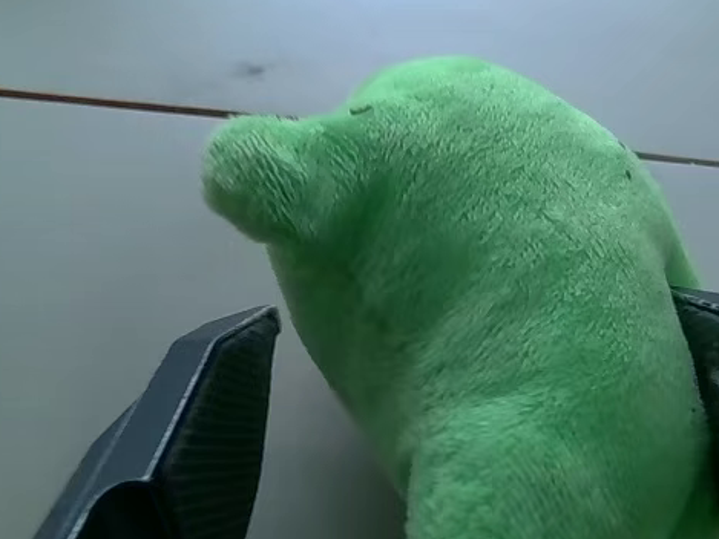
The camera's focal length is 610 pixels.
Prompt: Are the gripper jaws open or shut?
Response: The gripper jaws are open.

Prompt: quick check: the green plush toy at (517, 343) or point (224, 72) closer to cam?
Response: The green plush toy at (517, 343).

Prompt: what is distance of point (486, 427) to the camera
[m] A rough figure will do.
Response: 0.07 m.

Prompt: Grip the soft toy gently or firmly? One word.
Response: Gently

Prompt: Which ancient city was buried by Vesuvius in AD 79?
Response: Pompeii was buried when Mount Vesuvius erupted in AD 79.

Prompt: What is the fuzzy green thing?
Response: A plush toy

